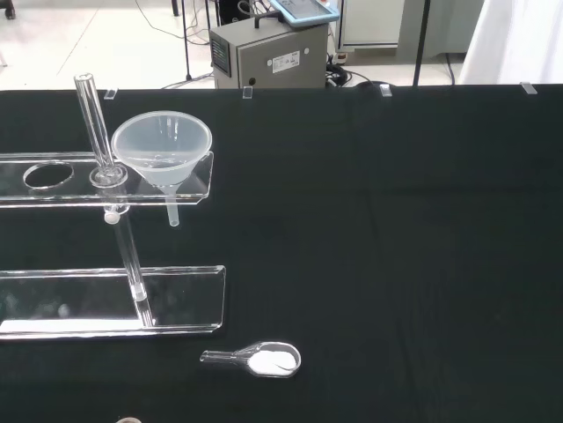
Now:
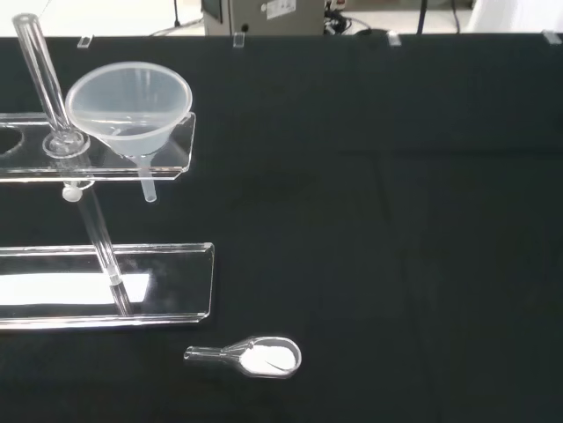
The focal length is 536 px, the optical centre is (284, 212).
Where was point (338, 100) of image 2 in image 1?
[335, 144]
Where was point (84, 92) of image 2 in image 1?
[125, 135]
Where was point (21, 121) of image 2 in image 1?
[71, 158]
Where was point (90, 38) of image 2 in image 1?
[115, 91]
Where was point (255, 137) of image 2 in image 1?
[262, 176]
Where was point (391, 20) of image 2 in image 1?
[388, 73]
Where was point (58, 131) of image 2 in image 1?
[103, 166]
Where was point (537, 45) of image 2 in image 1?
[517, 95]
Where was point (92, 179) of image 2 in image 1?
[128, 204]
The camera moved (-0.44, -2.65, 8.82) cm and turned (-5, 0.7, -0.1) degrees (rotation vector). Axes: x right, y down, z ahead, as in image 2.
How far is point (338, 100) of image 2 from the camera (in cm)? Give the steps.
Same point in image 1: (335, 144)
Lens distortion: small
Without the rotation = (335, 144) rotated by (5, -0.7, 0.1) degrees = (329, 96)
Disparity in x = 329 - 338 = -9 px, too small to triangulate
Depth by eye ~ 80.8 cm
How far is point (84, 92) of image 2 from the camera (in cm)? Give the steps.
Same point in image 1: (125, 135)
Lens distortion: small
Without the rotation = (125, 135) rotated by (5, -0.7, 0.1) degrees = (115, 86)
Disparity in x = 115 - 84 = 31 px
Pixels from centre = 115 - 284 = -169 px
Depth = (focal length * move right - pixels from centre * move ahead) / disparity = (536 * (-0.44) - (-169) * 8.82) / 31 = (-235.84 - (-1490.58)) / 31 = 1254.74 / 31 = 40.5 cm
